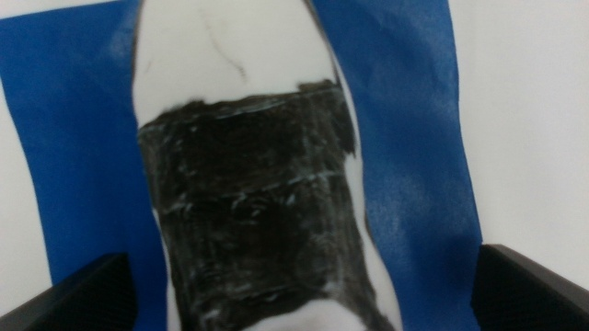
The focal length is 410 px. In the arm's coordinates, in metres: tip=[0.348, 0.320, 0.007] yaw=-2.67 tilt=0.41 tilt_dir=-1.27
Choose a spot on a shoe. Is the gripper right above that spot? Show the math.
Shoe: at (248, 211)
Going straight down, the gripper lands at: (314, 279)
Gap right in the picture ≈ -0.017 m
Gap up in the picture ≈ 0.021 m
Picture right, in the arm's axes = (cos(yaw), sin(yaw)) = (cos(-2.67), sin(-2.67)) = (-0.891, -0.454)
Picture up, in the arm's axes = (-sin(yaw), cos(yaw)) = (0.454, -0.891)
Move = gap right × picture right + gap up × picture up = -0.017 × (-0.891, -0.454) + 0.021 × (0.454, -0.891) = (0.025, -0.011) m
New position = tip + move = (0.348, 0.320) + (0.025, -0.011) = (0.373, 0.309) m
Distance to move = √(0.025² + (-0.011)²) = 0.027 m
Lined up (within 0.02 m)? 0.027 ≥ 0.02, so no
